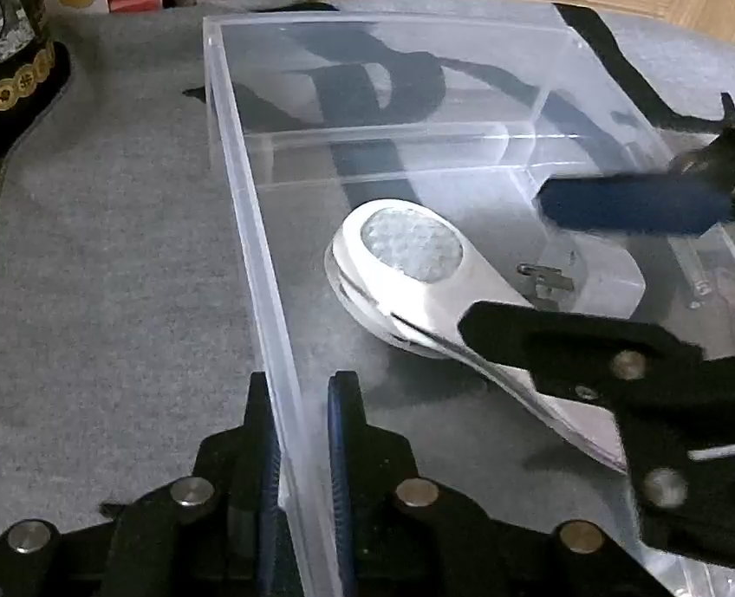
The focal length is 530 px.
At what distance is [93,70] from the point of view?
226mm

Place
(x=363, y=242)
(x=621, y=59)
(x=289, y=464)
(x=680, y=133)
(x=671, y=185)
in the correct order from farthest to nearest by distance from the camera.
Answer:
(x=621, y=59)
(x=680, y=133)
(x=363, y=242)
(x=671, y=185)
(x=289, y=464)

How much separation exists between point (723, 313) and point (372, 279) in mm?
129

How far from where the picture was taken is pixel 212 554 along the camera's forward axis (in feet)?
0.230

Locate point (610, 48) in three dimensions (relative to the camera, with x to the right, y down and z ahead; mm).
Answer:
(201, -194, 362)

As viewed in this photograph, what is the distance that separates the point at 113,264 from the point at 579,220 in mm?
170

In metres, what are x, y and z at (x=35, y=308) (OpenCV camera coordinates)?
(-0.127, 0.006, 0.177)

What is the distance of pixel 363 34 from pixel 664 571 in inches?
9.33

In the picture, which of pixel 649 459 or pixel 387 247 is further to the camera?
pixel 387 247

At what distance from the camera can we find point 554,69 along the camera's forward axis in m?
0.222

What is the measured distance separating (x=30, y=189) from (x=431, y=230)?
0.167 meters

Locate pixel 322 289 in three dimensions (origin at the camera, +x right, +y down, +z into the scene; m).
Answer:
(-0.017, -0.003, 0.203)

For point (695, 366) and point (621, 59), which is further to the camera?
point (621, 59)

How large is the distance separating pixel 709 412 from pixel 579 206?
81 mm

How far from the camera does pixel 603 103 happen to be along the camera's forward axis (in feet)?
0.668

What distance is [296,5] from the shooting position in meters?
0.278

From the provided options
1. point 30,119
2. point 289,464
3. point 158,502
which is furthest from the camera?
point 30,119

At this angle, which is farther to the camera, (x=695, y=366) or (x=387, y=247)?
(x=387, y=247)

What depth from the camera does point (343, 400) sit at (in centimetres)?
10.9

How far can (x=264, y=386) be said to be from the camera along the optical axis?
109mm

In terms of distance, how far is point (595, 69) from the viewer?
20.0 centimetres

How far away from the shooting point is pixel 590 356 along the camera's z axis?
0.109 meters
